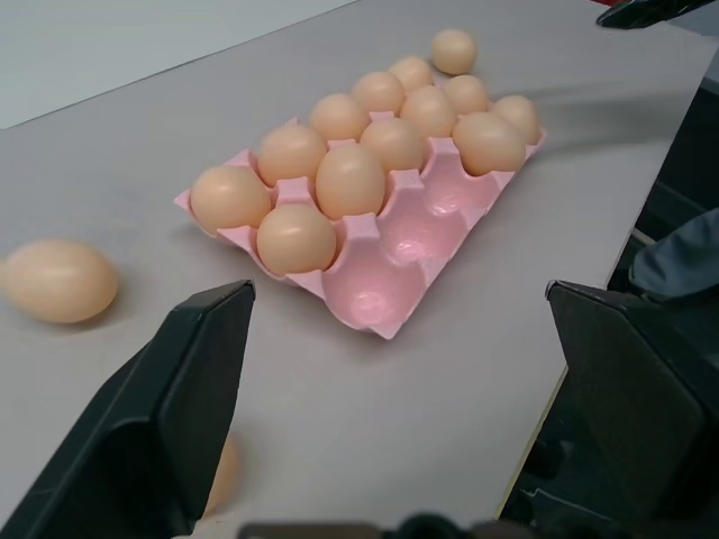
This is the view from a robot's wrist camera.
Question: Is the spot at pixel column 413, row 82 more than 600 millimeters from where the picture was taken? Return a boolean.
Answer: False

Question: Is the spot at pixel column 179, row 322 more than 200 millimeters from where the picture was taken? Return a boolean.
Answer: False

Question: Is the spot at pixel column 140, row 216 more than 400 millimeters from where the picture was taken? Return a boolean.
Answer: False

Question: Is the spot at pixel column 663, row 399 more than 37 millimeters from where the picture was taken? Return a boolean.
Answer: True

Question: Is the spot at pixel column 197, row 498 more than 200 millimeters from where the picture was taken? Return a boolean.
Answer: False

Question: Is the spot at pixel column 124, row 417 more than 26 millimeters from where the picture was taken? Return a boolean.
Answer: True

